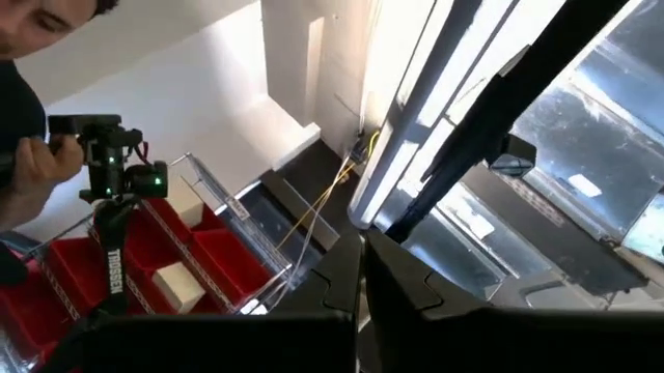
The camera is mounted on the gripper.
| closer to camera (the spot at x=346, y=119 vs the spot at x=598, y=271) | spot at x=598, y=271 |
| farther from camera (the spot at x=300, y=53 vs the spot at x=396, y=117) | spot at x=300, y=53 |
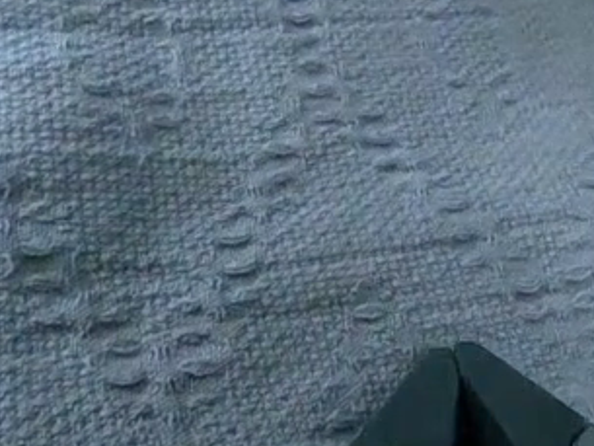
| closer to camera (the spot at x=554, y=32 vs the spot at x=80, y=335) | spot at x=80, y=335 |
